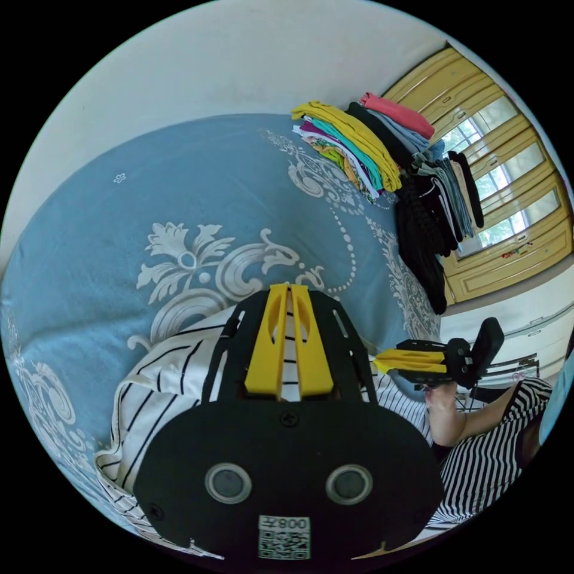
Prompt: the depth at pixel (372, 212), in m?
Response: Approx. 0.45 m

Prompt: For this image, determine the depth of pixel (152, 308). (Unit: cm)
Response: Approx. 16 cm

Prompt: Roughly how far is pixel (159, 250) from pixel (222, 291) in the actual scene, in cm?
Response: Approx. 10 cm

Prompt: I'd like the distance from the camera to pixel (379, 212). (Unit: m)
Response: Approx. 0.48 m

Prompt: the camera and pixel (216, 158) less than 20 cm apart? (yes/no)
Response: No

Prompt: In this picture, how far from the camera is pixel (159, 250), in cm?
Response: Approx. 18 cm

